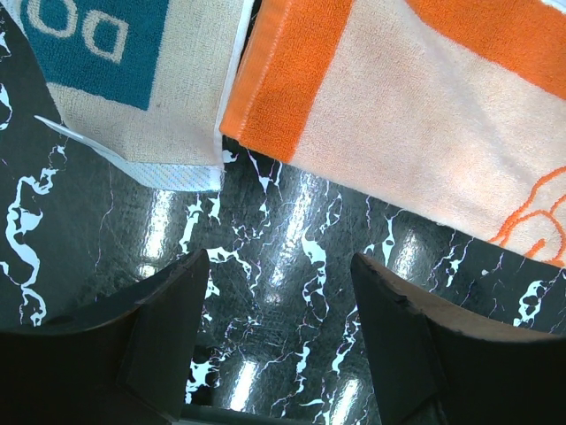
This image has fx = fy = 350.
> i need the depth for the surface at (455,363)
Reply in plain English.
The distance from the camera to the surface at (455,363) is 0.062 m.
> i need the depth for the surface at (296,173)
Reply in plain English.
The distance from the camera to the surface at (296,173) is 0.262 m.
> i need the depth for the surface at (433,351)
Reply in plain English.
The distance from the camera to the surface at (433,351) is 0.071 m.
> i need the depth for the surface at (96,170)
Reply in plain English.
The distance from the camera to the surface at (96,170) is 0.246 m.
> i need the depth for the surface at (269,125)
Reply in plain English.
The distance from the camera to the surface at (269,125) is 0.230 m.
